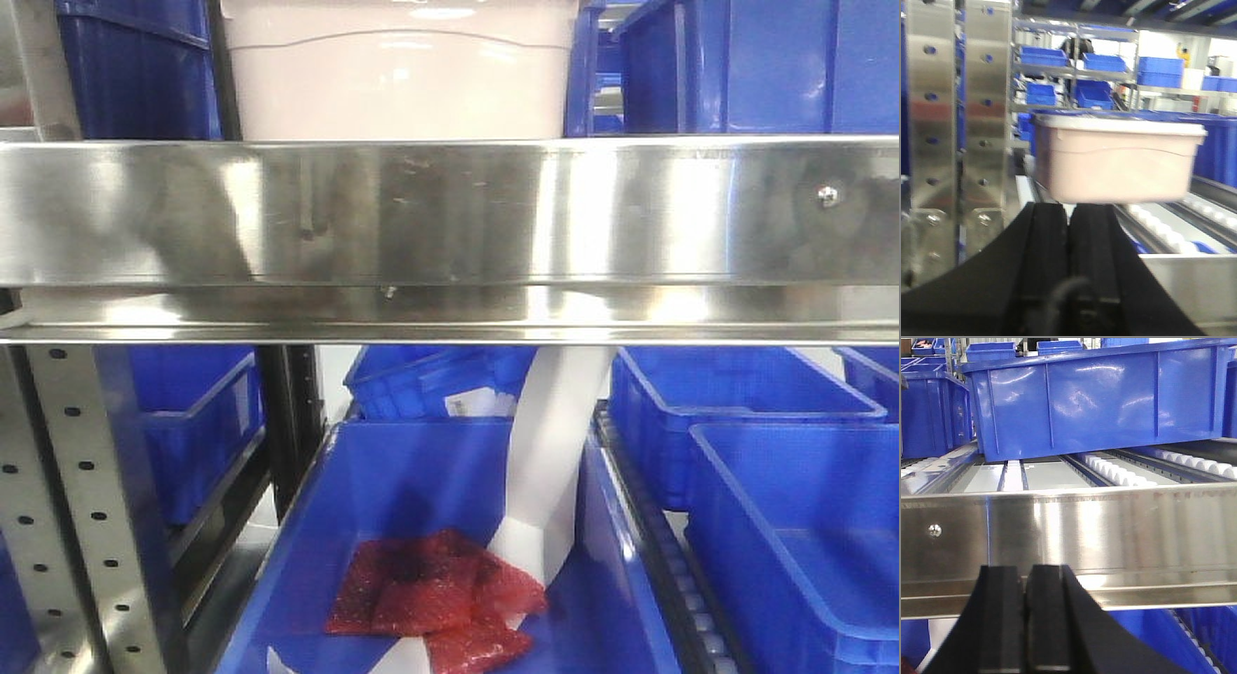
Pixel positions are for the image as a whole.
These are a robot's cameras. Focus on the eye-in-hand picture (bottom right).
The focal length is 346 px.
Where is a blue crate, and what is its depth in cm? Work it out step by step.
Pixel: (1098, 397)
Endpoints: (974, 413), (1225, 386)
Apparent size = sqrt((1225 - 974)^2 + (413 - 386)^2) = 252 px
True size ≈ 42.8 cm
Depth = focal length * true size / apparent size = 346 * 42.8 / 252 = 58.8 cm
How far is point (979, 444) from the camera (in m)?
0.631
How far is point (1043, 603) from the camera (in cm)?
9.0
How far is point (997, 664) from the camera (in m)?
0.067
